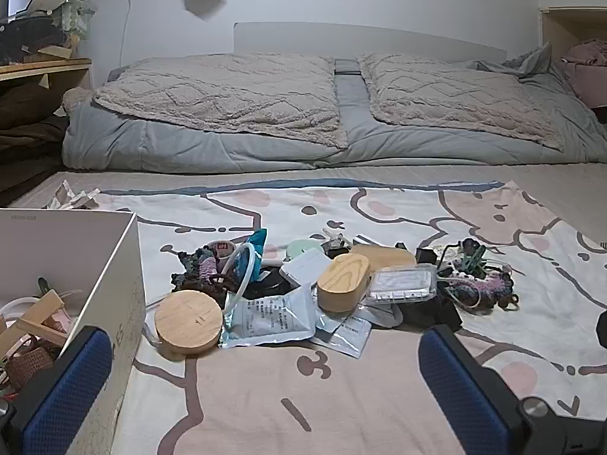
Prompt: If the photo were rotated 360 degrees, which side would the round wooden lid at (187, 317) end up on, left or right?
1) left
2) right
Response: 1)

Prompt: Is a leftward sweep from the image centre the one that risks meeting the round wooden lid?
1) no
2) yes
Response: 2)

